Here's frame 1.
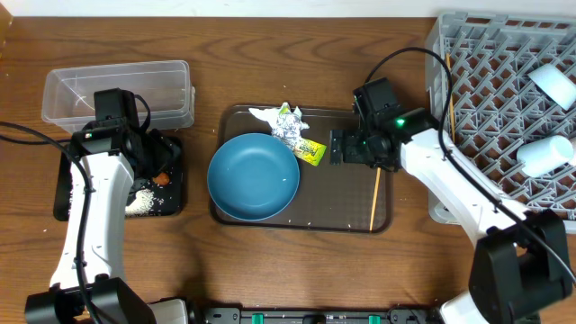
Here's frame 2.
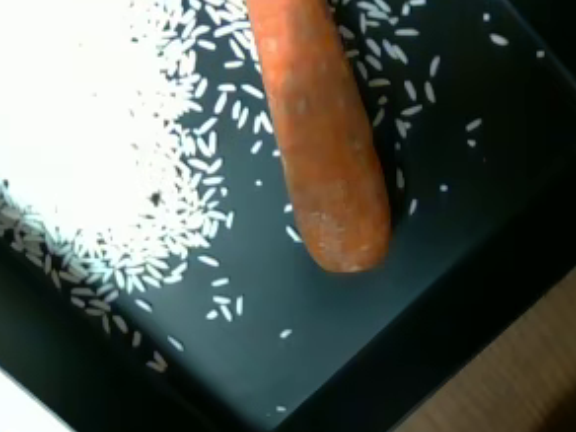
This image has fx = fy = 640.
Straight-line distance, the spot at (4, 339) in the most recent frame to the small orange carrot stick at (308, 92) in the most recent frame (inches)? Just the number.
4.3
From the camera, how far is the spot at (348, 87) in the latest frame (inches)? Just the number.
7.2
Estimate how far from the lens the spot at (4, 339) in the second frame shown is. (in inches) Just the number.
7.2
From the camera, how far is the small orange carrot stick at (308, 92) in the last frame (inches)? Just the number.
7.1
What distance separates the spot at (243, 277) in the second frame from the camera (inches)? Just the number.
8.3
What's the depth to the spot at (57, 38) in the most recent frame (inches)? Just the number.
7.9
